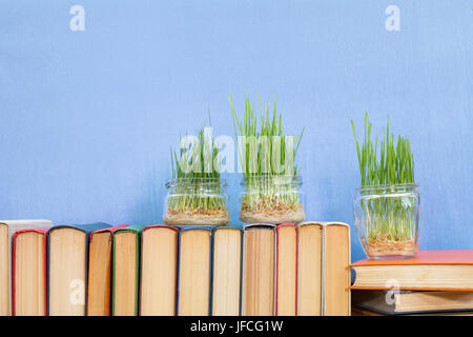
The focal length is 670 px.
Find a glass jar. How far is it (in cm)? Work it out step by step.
Location: (388, 220)
Edges: (384, 185), (392, 258)
Size in the image = √((392 − 384)² + (258 − 185)²) = 73 px
Actual size ≈ 8.8 cm
Distance = focal length × actual size / size in the image = 670 × 8.8 / 73 = 80.8 cm
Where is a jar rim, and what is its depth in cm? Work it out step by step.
Location: (388, 186)
Edges: (356, 189), (417, 184)
Size in the image = √((417 − 356)² + (189 − 184)²) = 61 px
Actual size ≈ 7.4 cm
Distance = focal length × actual size / size in the image = 670 × 7.4 / 61 = 81.3 cm
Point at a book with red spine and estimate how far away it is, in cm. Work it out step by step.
Location: (29, 273)
Edges: (28, 315), (29, 229)
Size in the image = √((29 − 28)² + (315 − 229)²) = 86 px
Actual size ≈ 9.6 cm
Distance = focal length × actual size / size in the image = 670 × 9.6 / 86 = 74.8 cm
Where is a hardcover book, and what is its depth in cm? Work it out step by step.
Location: (324, 269)
Edges: (324, 222), (324, 315)
Size in the image = 315 − 222 = 93 px
Actual size ≈ 10.5 cm
Distance = focal length × actual size / size in the image = 670 × 10.5 / 93 = 75.6 cm
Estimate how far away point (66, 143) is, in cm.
97.4
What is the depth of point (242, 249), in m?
0.747
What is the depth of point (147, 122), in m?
0.971
